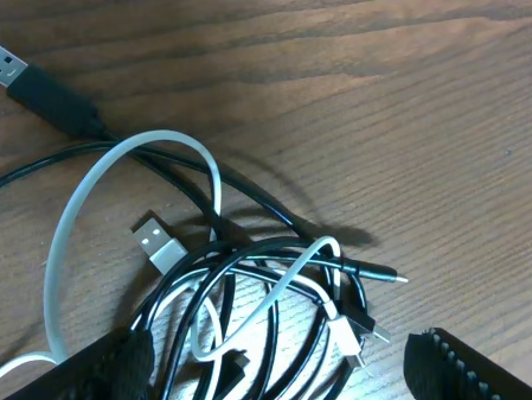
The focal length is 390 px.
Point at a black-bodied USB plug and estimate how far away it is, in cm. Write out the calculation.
Location: (18, 72)
Edge pixels: (33, 111), (54, 81)
Size in pixels = sqrt((54 - 33)^2 + (111 - 81)^2) = 37 px
Real size ≈ 1.4 cm
Distance = focal length * real size / size in pixels = 390 * 1.4 / 37 = 14.8 cm
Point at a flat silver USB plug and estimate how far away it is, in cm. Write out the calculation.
Location: (155, 241)
Edge pixels: (139, 226), (175, 262)
Size in pixels = sqrt((175 - 139)^2 + (262 - 226)^2) = 51 px
Real size ≈ 2.2 cm
Distance = focal length * real size / size in pixels = 390 * 2.2 / 51 = 16.8 cm
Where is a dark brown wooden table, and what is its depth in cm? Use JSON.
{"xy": [516, 141], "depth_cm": 21.2}
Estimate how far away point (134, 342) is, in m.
0.10
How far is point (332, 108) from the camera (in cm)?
18.3
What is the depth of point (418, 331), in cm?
20.7
